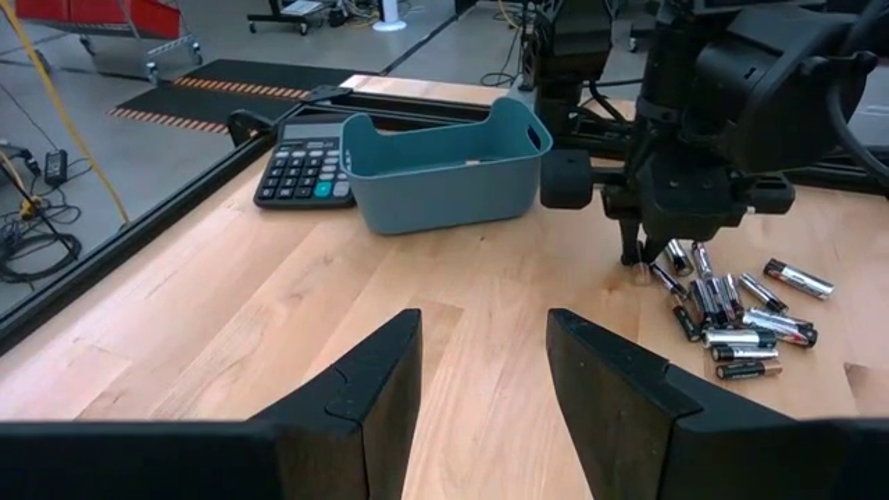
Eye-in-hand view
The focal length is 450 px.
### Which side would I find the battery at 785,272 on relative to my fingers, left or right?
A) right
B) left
A

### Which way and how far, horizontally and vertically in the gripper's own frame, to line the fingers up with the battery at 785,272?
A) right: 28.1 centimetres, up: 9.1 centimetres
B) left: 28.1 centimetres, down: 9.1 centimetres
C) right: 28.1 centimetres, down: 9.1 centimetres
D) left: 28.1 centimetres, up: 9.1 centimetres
C

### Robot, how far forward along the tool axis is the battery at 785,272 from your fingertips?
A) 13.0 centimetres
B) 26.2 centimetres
B

